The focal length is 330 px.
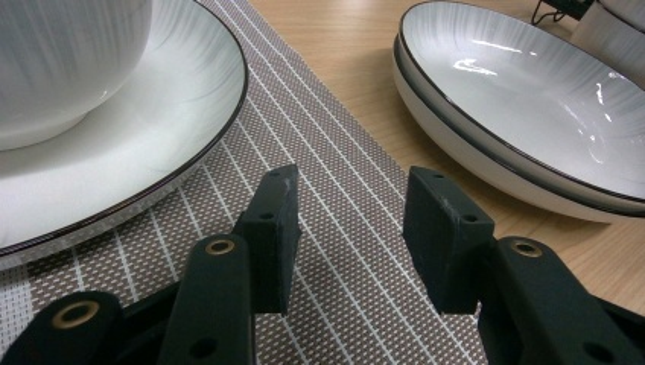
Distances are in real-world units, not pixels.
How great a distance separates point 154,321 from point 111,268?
0.187 ft

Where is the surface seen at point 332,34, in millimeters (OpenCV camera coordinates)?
(7, -115, 254)

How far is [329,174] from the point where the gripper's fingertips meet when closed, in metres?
0.045

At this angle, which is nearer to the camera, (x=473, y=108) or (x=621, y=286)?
(x=621, y=286)

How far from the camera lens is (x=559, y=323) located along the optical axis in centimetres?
4.8

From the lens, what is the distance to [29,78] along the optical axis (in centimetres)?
8.2

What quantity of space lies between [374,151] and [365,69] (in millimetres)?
83

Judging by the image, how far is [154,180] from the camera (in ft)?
0.404

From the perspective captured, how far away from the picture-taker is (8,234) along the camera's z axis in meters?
0.098

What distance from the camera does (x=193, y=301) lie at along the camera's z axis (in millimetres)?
55

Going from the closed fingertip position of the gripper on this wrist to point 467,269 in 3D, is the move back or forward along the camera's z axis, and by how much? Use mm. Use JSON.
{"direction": "back", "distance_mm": 45}

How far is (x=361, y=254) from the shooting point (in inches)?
5.21

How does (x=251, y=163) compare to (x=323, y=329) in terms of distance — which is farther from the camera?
(x=251, y=163)

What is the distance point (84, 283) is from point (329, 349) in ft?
0.263

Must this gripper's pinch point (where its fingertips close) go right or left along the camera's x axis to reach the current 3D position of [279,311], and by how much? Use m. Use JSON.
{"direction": "left", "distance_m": 0.020}

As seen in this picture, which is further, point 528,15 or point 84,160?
point 528,15

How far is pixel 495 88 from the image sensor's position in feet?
0.768

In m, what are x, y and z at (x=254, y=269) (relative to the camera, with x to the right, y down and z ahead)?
(-0.015, 0.020, 0.075)

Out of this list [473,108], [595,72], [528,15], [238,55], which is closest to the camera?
[238,55]

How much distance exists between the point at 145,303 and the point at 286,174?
47mm

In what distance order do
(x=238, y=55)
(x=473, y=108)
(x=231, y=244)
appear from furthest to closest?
(x=473, y=108) > (x=238, y=55) > (x=231, y=244)

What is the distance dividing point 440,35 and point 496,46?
0.173ft

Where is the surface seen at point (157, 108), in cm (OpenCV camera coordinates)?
(-7.5, -3.4, 14.9)

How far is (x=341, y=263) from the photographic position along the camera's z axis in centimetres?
12.8

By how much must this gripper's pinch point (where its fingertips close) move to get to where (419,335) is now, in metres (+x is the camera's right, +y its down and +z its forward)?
(0.025, 0.046, 0.003)

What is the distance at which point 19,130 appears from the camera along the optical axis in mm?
93

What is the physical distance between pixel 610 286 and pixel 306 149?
15.6cm
